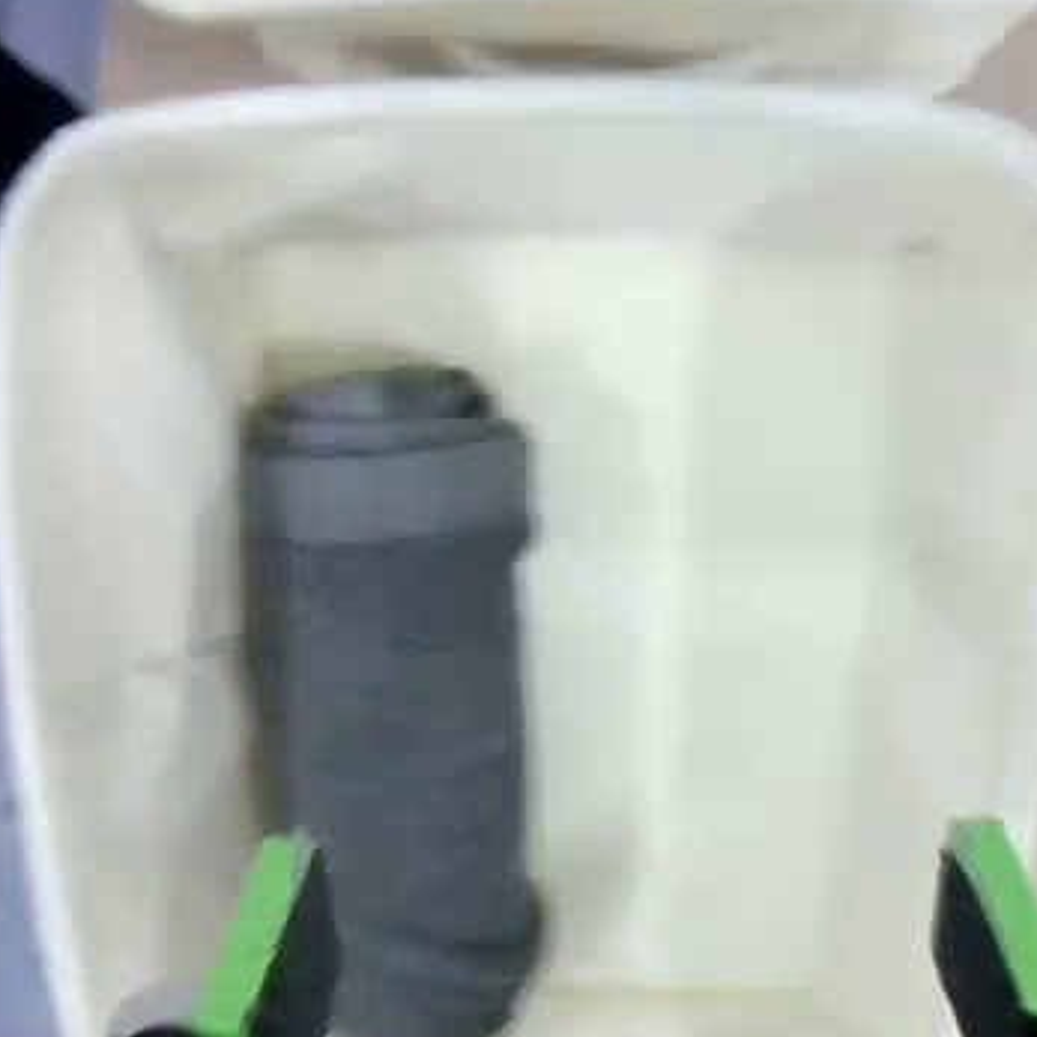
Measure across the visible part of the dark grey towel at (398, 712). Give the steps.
Physical size: about 7.3 cm
Endpoints: (262, 716), (522, 710)
Apparent size = sqrt((522 - 262)^2 + (716 - 710)^2) = 260 px
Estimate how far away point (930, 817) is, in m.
0.29
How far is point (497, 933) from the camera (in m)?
0.30
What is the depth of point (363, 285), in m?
0.32
